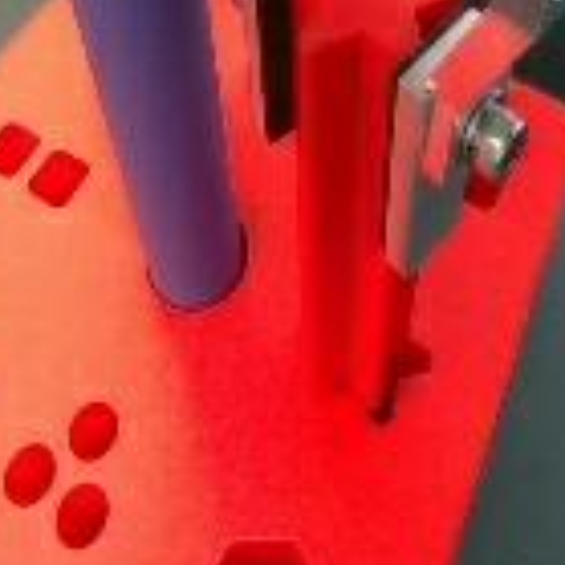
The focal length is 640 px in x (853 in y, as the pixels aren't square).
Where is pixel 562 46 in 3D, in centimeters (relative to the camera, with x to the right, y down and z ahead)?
(13.9, -8.8, 30.5)

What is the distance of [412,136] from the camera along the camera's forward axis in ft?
0.362

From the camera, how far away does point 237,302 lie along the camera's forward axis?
8.53 inches

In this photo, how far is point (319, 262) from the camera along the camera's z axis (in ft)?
0.515

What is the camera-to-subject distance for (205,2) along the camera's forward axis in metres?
0.156

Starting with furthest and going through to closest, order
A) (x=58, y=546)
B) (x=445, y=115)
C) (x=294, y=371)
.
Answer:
1. (x=294, y=371)
2. (x=58, y=546)
3. (x=445, y=115)

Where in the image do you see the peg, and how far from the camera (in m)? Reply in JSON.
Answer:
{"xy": [343, 87], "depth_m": 0.128}

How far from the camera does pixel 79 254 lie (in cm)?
22.9

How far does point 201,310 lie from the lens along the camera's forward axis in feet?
0.708

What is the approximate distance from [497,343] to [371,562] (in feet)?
0.228

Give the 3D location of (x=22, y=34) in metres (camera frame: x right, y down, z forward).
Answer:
(-0.113, -0.081, 0.283)

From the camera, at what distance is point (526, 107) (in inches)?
9.87

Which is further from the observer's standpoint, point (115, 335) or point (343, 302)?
point (115, 335)

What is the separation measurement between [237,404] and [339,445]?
0.033 m

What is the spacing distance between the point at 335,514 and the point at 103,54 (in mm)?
112

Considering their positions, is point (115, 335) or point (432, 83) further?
point (115, 335)

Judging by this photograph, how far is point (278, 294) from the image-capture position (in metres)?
0.217
